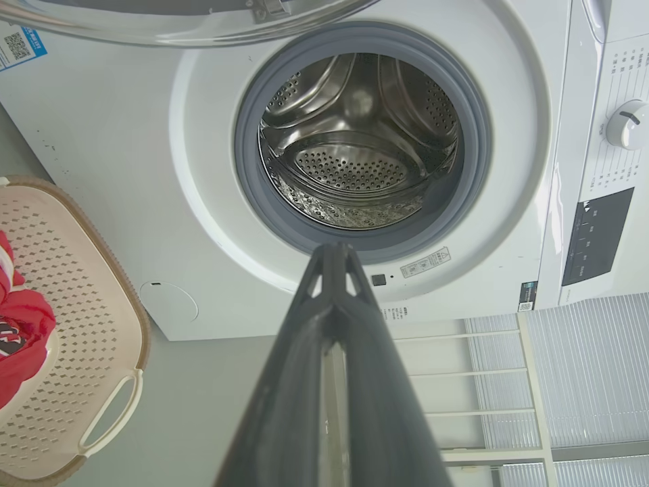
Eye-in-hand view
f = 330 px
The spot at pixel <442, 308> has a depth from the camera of 566 mm.
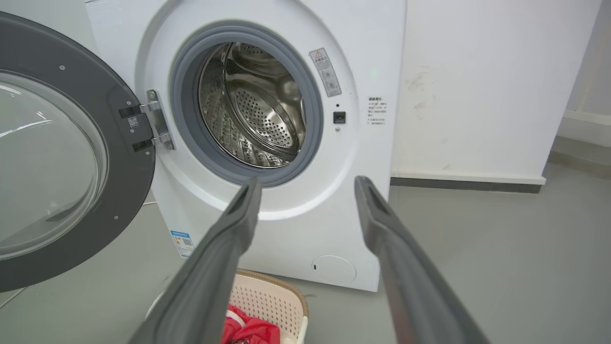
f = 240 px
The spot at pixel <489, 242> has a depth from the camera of 763 mm.
